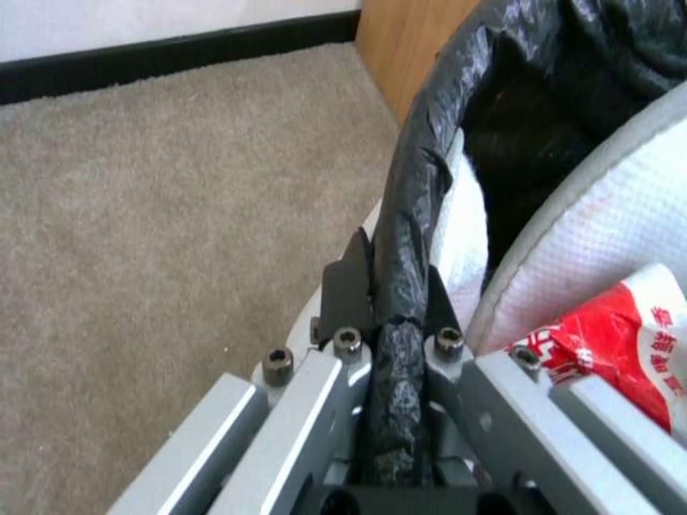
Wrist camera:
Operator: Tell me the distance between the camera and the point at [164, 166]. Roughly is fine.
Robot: About 55 centimeters
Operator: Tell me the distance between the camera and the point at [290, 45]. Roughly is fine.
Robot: About 71 centimeters
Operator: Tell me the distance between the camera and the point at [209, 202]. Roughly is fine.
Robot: About 55 centimeters
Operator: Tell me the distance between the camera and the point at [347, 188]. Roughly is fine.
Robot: About 63 centimeters
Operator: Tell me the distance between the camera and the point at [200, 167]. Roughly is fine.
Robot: About 57 centimeters
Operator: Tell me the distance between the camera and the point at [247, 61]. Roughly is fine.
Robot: About 68 centimeters
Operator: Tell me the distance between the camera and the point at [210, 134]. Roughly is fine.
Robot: About 60 centimeters
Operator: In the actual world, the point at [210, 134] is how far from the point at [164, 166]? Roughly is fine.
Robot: About 9 centimeters
